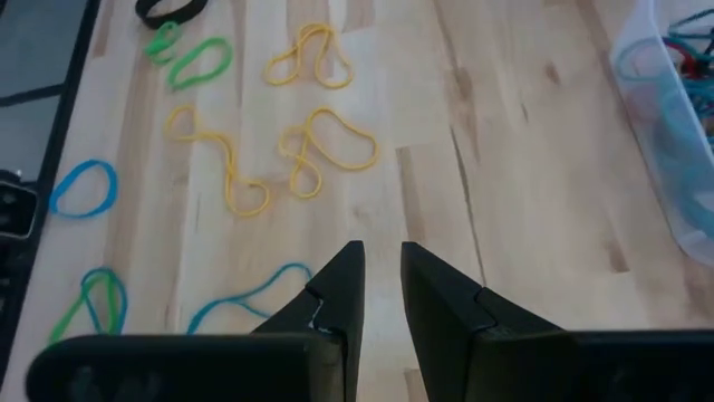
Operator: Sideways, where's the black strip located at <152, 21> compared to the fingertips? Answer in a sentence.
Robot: Taken left-right from the claw, the black strip located at <152, 21> is located 22.7 cm to the left.
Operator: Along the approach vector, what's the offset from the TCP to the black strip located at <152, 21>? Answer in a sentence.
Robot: Moving straight along its axis, the tool tip reaches the level of the black strip located at <152, 21> after 32.9 cm.
